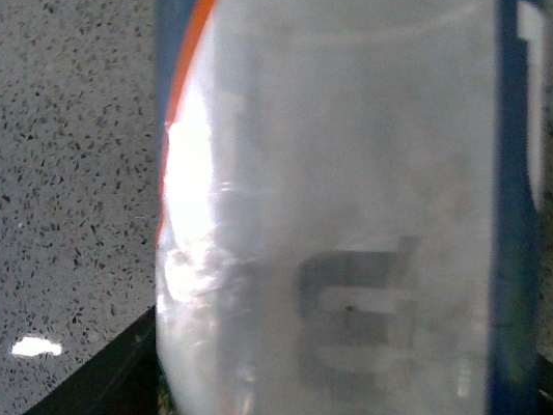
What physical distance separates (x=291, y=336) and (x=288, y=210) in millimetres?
21

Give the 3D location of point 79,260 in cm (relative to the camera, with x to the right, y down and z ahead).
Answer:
(-7.5, 2.0, 15.4)

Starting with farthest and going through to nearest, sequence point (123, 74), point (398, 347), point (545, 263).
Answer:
1. point (123, 74)
2. point (545, 263)
3. point (398, 347)

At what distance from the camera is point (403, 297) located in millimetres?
68

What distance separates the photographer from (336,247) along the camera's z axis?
68 millimetres

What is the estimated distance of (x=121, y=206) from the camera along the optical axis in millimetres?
149

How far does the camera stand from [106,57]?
150mm

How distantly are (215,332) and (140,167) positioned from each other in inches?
3.65

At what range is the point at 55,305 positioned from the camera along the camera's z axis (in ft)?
0.519

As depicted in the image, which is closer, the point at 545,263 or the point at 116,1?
the point at 545,263

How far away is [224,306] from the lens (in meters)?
0.070

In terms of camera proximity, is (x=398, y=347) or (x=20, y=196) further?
(x=20, y=196)

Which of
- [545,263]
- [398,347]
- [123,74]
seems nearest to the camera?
[398,347]

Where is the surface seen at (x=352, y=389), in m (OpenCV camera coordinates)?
(0.012, 0.030, 0.067)

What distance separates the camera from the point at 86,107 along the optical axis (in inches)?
6.00

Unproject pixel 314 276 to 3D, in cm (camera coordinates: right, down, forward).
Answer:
(0.6, 1.1, 6.8)

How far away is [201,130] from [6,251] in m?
0.138

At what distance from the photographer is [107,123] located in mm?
150

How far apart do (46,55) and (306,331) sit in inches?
5.94

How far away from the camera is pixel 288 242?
0.224ft

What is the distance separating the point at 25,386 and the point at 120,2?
0.155 m

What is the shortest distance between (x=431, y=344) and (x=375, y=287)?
0.043 feet

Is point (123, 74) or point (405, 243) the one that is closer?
point (405, 243)
